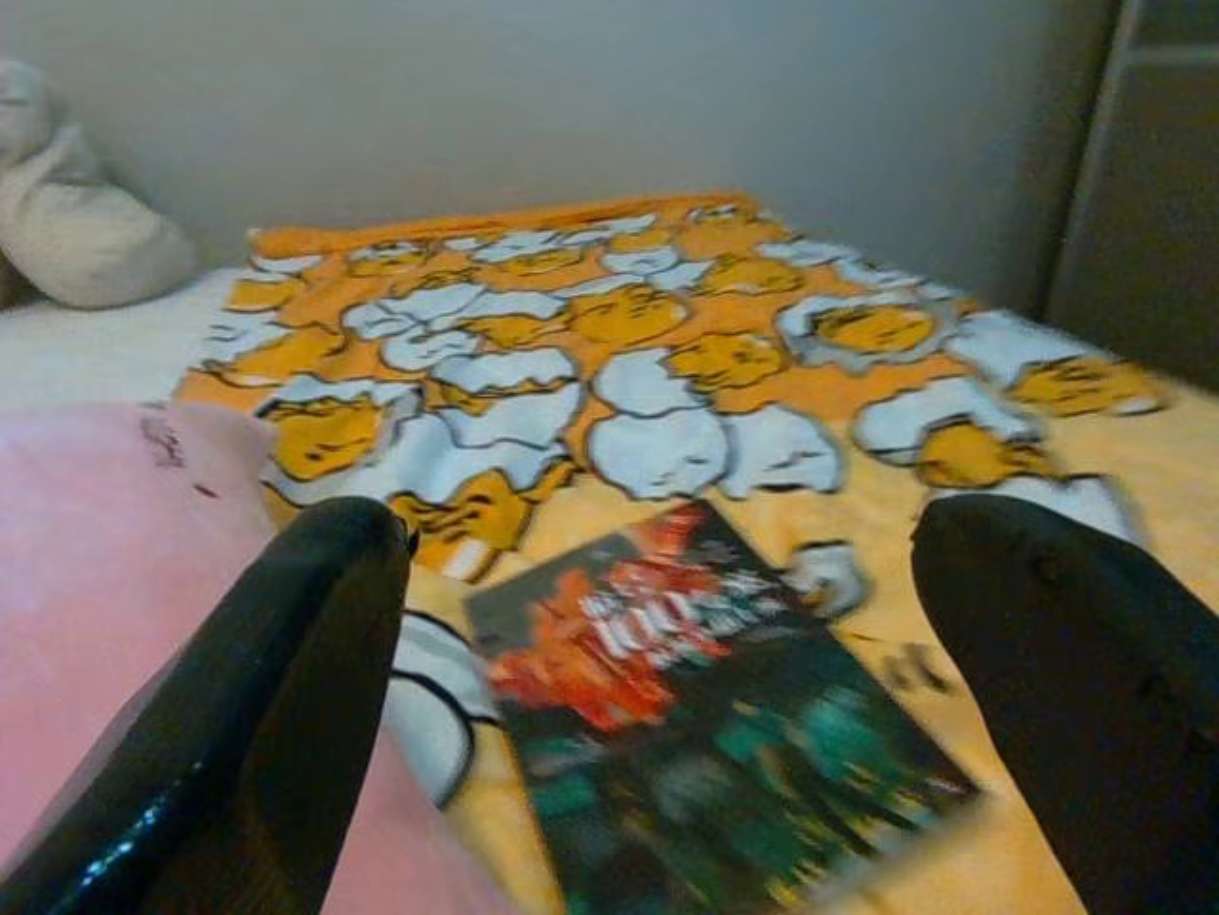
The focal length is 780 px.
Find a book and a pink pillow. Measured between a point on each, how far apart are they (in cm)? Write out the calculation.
Book: at (717, 763), depth ≈ 28.6 cm
Pink pillow: at (134, 515), depth ≈ 28.0 cm
Difference in the image plane ≈ 23.1 cm
Depth difference = 28.6 - 28.0 = 0.6 cm
Straight-line distance = sqrt(difference in the image plane^2 + depth difference^2) = sqrt(23.1^2 + 0.6^2) = 23.1 cm
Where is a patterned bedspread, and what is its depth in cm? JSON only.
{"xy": [526, 380], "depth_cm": 67.6}
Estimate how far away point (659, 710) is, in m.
0.310
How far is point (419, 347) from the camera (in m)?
0.759
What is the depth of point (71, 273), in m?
0.920
